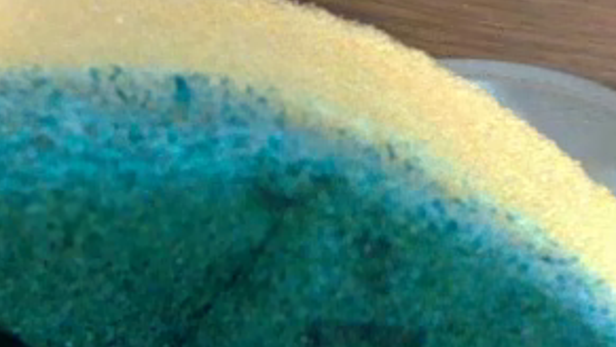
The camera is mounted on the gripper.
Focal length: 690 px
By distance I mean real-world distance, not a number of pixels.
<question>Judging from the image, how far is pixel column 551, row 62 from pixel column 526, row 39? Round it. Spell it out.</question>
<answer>Two centimetres</answer>
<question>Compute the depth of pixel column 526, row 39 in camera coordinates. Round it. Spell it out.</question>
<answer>Forty-one centimetres</answer>
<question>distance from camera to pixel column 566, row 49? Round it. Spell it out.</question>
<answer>Forty-one centimetres</answer>
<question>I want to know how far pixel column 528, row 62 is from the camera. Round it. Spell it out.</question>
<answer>Forty-one centimetres</answer>
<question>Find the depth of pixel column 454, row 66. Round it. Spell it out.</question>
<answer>Forty centimetres</answer>
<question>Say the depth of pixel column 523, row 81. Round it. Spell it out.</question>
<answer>Forty-one centimetres</answer>
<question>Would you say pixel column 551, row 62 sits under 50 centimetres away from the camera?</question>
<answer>Yep</answer>
